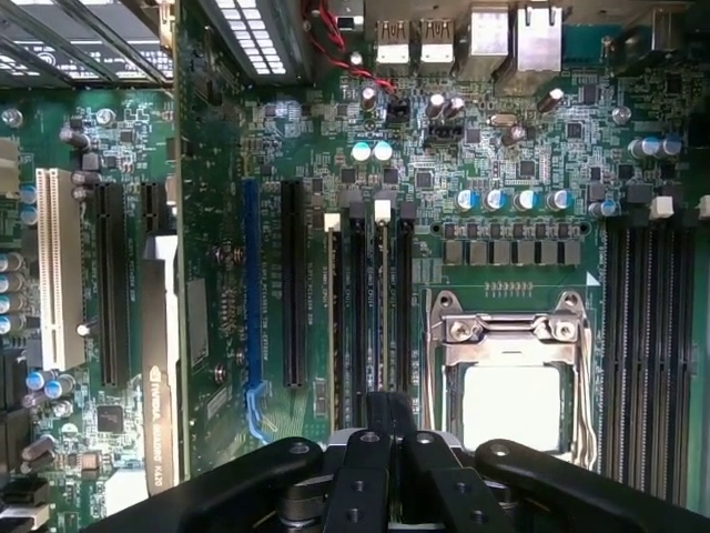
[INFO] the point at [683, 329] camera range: 19.4 cm
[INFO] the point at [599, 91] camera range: 19.1 cm
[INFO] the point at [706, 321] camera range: 19.6 cm
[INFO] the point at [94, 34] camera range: 14.8 cm
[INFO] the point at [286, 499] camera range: 9.5 cm
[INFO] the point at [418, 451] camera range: 10.8 cm
